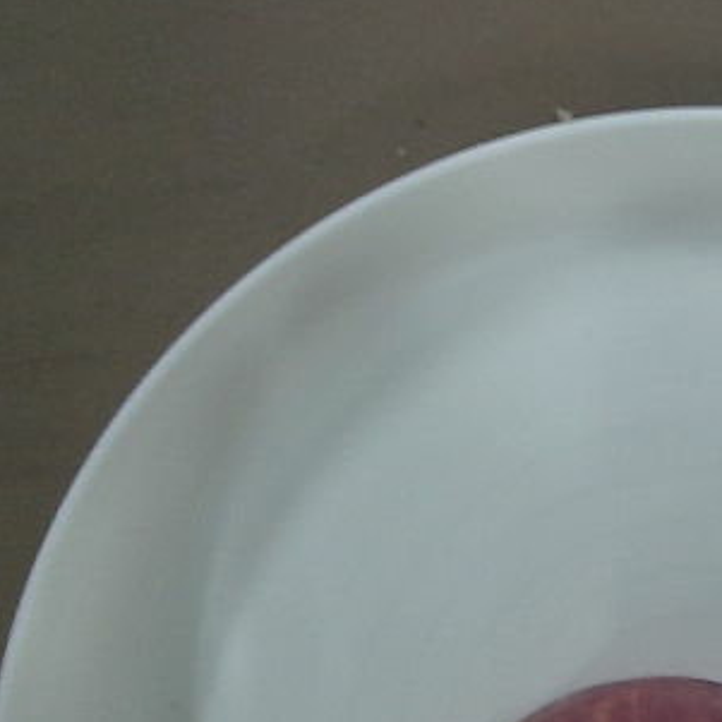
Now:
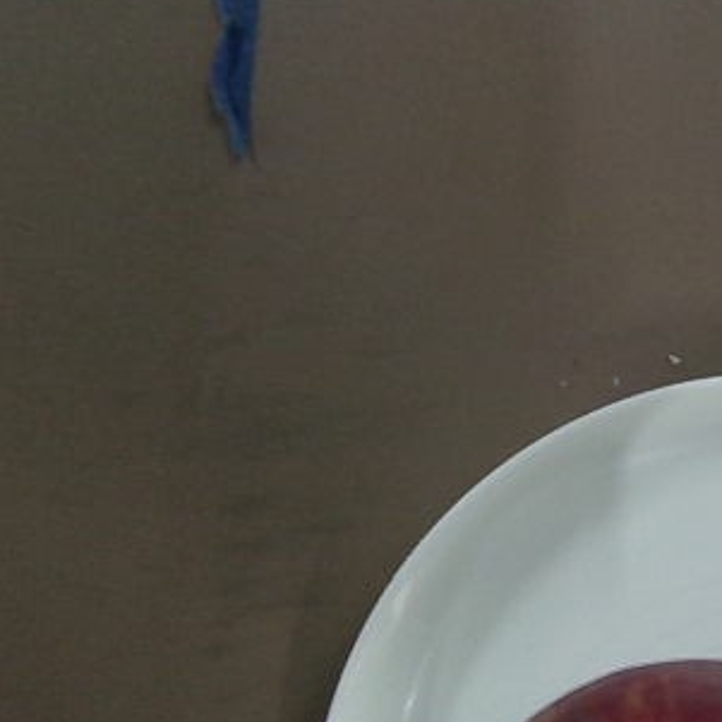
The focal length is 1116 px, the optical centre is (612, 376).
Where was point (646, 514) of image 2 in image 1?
[516, 337]
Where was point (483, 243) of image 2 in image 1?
out of view
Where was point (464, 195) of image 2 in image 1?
out of view
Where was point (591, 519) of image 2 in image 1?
[433, 342]
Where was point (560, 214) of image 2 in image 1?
out of view
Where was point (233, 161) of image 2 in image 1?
out of view
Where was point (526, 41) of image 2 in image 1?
out of view
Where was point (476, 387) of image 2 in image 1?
[274, 159]
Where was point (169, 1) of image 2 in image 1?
out of view
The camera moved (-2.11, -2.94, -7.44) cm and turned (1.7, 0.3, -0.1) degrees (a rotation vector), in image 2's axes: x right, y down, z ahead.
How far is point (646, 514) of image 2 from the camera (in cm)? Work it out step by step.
Match in image 1: (516, 337)
Lens distortion: small
Without the rotation = (516, 337) rotated by (-1.7, -0.3, 0.1) degrees = (510, 370)
Shift in y = 370 − 514 = -144 px
Pixels from centre = 370 − 376 = -6 px
Depth = (focal length × move down − pixels from centre × move ahead) / shift = (1116 × (-2.94) − (-6) × (-7.44)) / (-144) = (-3281.04 − 44.64) / (-144) = -3325.68 / (-144) = 23.1 cm
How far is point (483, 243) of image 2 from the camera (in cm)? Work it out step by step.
Match in image 1: out of view, so can't triangulate
Depth ≈ 24.0 cm
